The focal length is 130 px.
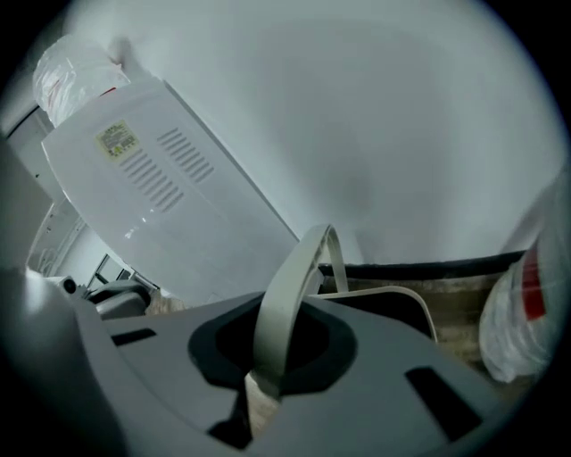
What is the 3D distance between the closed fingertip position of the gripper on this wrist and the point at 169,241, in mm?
184

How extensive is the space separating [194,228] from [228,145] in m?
0.175

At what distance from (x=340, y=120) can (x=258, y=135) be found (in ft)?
0.429

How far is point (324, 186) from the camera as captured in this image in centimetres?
22.5

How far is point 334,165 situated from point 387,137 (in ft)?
0.281

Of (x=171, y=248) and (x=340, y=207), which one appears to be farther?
(x=340, y=207)

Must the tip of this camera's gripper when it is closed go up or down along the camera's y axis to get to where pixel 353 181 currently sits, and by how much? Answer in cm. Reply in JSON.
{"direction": "up", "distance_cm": 12.7}

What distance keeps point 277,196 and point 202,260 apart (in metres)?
0.198

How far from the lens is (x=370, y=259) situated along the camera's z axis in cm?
32.2

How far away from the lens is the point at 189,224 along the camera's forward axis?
20.0cm

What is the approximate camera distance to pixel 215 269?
8.85 inches

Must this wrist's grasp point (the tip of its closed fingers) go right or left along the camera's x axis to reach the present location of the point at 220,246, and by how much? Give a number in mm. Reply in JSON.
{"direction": "left", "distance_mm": 106}

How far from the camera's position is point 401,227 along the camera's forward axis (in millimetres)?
209

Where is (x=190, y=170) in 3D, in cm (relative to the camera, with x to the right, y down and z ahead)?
(-16.2, -10.1, 20.2)

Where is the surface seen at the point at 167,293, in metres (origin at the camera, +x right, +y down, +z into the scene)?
(-0.183, 0.105, 0.164)

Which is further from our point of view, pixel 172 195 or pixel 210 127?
pixel 210 127

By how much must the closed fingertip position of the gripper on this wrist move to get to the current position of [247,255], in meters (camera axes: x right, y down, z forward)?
(-0.065, 0.006, 0.170)

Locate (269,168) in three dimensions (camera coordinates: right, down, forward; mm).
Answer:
(-22, -113, 244)

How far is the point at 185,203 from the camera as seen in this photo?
196 millimetres

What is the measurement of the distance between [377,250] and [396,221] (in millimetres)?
105

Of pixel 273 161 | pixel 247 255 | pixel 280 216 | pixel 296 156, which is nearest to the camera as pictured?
pixel 296 156

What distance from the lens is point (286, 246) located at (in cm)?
36.7

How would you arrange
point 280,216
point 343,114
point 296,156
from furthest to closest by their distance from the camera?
1. point 280,216
2. point 296,156
3. point 343,114

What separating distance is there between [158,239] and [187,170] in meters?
0.126

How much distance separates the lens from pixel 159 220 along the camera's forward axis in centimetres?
16.5

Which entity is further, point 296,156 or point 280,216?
point 280,216

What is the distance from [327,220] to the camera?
0.931 ft
